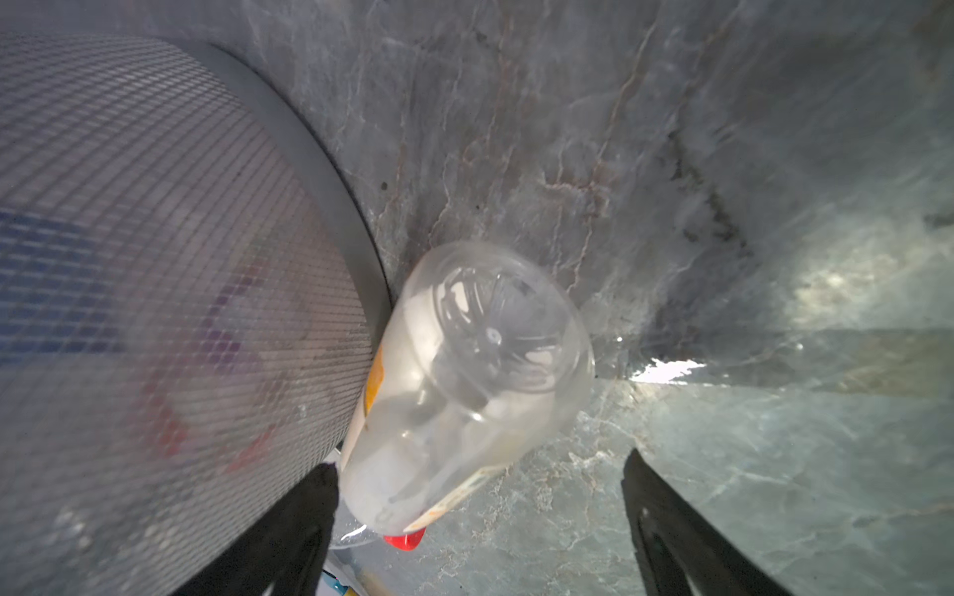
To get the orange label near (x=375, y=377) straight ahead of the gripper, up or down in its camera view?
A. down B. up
B
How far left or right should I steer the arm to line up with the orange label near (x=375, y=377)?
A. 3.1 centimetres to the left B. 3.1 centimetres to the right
A
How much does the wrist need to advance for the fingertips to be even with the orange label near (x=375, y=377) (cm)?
1.8 centimetres
